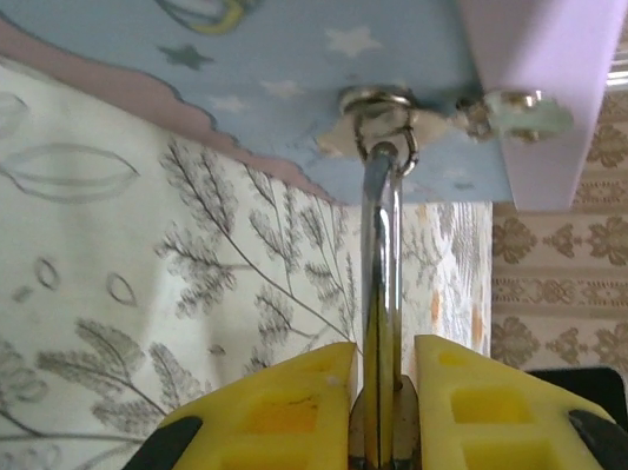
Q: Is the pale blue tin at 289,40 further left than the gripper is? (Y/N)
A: Y
